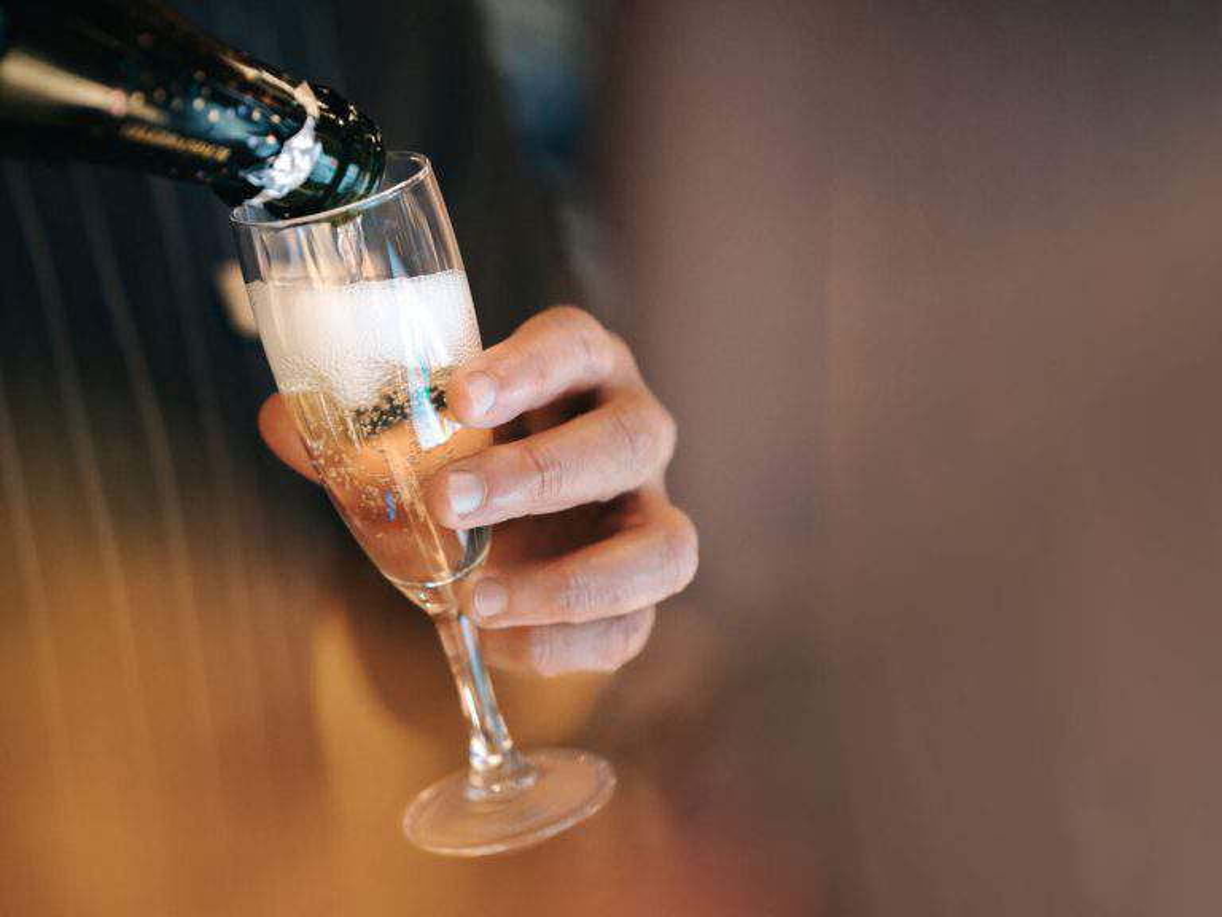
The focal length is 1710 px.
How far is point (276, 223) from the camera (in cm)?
44.1
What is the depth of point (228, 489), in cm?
67.1
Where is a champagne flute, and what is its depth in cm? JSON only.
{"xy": [381, 454], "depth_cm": 46.6}
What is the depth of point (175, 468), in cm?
64.8
